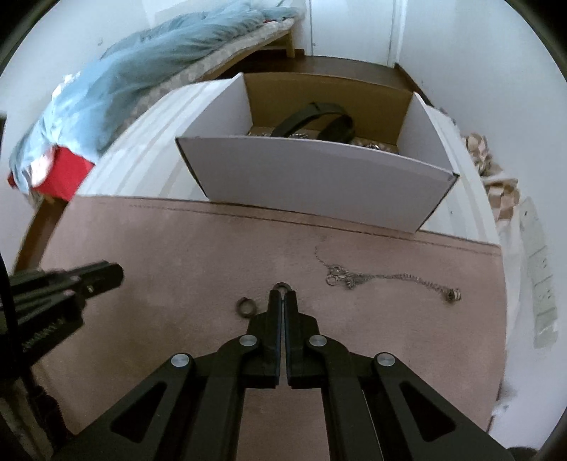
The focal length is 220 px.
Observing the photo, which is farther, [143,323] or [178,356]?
[143,323]

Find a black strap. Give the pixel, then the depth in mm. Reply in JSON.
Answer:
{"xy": [319, 115], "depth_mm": 158}

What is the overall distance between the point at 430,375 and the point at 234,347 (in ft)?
0.44

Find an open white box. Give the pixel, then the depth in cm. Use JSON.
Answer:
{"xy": [319, 181], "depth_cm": 13.2}

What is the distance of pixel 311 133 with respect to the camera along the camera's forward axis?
0.706ft

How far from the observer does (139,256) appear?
16.2 cm

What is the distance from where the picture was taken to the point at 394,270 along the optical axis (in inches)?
5.62

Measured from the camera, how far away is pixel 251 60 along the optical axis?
64.61 inches

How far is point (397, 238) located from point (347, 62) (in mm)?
2271

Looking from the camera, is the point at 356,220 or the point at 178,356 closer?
the point at 178,356

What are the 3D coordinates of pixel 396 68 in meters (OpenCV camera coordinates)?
(1.177, -1.769, 1.489)

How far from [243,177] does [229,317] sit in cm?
9.5

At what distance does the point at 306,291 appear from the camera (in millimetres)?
141

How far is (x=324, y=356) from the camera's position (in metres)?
0.07

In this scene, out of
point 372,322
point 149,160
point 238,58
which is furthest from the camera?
point 238,58

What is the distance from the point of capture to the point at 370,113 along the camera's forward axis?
0.592 feet

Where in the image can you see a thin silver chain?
(372, 277)

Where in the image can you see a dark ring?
(282, 285)

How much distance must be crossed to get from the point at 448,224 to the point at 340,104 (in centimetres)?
15.4

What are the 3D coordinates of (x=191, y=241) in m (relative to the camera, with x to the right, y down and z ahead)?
(-0.073, 0.000, 0.165)

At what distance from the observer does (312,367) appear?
0.218 ft
